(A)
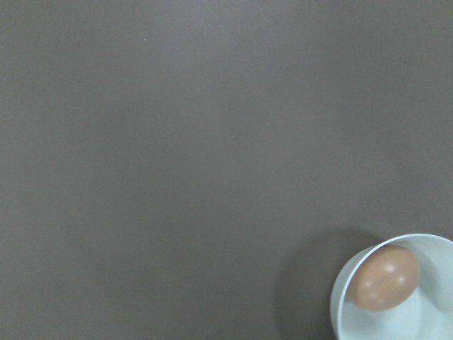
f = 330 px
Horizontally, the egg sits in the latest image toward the right.
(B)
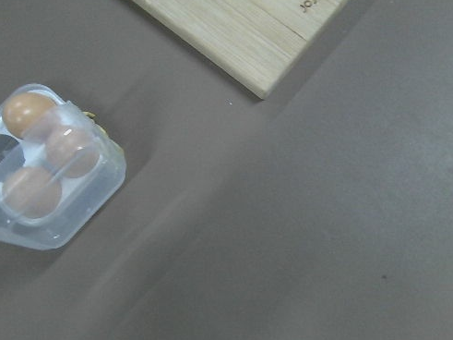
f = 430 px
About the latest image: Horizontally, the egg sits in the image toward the left.
